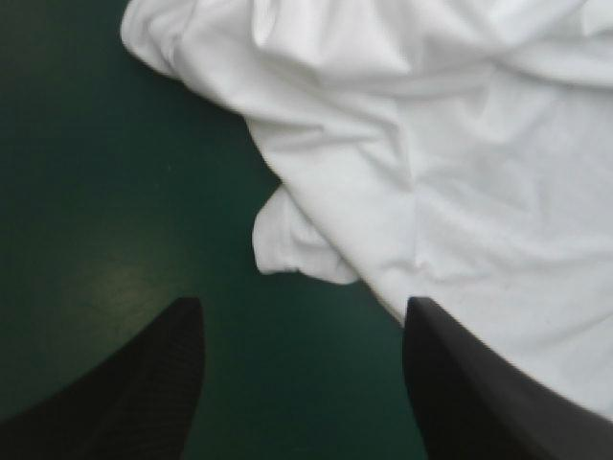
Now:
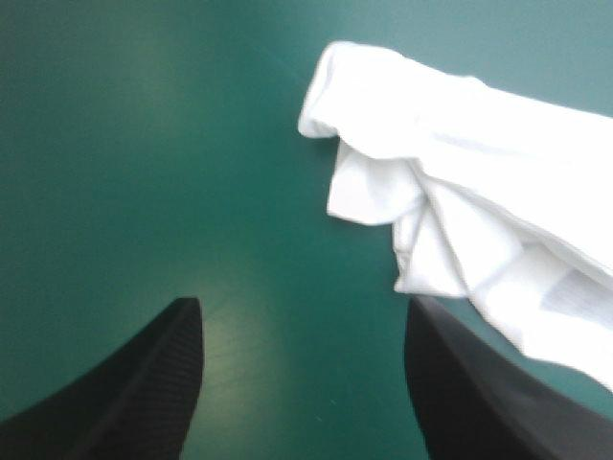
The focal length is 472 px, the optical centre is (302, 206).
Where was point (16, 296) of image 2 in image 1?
out of view
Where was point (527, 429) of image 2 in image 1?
on the gripper
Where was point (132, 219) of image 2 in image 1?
out of view
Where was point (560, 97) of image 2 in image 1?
out of view
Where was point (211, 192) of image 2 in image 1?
out of view
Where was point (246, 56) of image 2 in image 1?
out of view
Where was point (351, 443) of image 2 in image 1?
[187, 198]
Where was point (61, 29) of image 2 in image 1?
out of view
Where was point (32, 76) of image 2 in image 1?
out of view
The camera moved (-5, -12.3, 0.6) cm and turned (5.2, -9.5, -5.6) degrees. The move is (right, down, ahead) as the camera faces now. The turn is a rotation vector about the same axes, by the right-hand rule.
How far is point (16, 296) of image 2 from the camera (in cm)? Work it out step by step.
In image 1: out of view, so can't triangulate
Depth ≈ 32.9 cm
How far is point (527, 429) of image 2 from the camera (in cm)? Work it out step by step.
In image 1: it moves with the camera, so can't triangulate
Depth ≈ 6.5 cm
